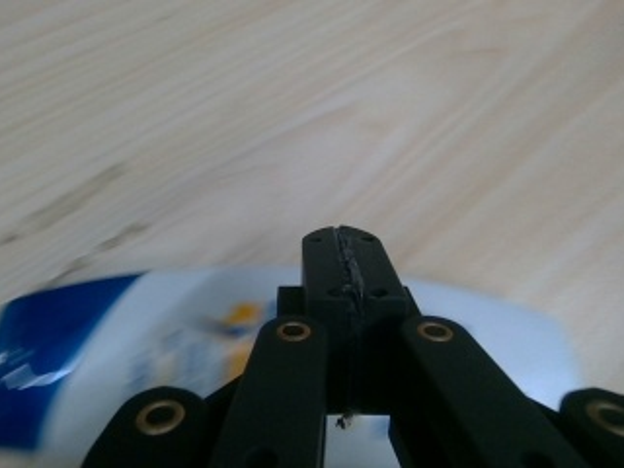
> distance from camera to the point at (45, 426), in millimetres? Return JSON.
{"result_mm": 126}
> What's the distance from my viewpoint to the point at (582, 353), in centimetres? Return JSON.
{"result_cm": 16.7}
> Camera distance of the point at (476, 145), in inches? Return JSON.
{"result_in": 7.6}
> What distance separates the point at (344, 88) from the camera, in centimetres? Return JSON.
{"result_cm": 19.4}
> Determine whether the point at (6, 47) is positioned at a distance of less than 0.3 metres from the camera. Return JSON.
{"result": true}
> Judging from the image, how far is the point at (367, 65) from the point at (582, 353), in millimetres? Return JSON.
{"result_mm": 153}
